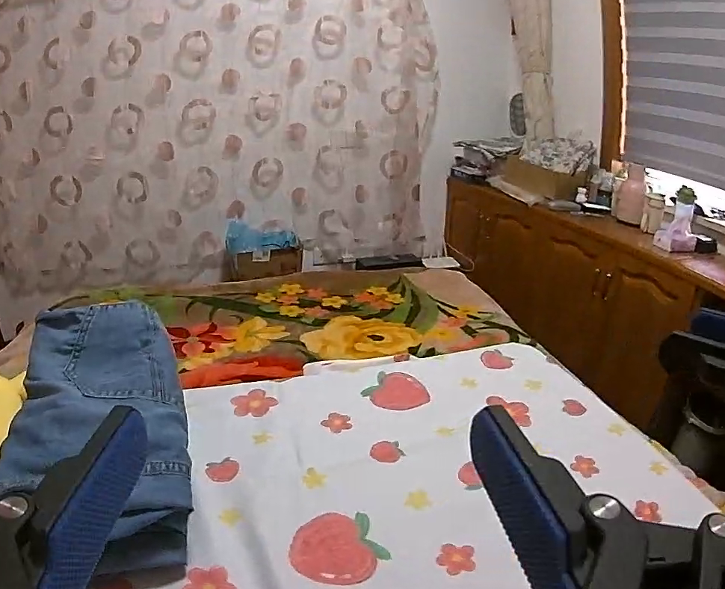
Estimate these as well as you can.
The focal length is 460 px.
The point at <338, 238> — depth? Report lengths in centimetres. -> 234.7 cm
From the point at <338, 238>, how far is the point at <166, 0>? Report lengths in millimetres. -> 1452 mm
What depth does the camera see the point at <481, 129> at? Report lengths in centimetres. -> 243.7 cm
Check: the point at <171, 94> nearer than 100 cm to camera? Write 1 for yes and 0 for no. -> 0
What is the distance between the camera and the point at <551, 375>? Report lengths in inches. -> 23.9 in
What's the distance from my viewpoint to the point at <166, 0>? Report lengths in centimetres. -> 163.5 cm
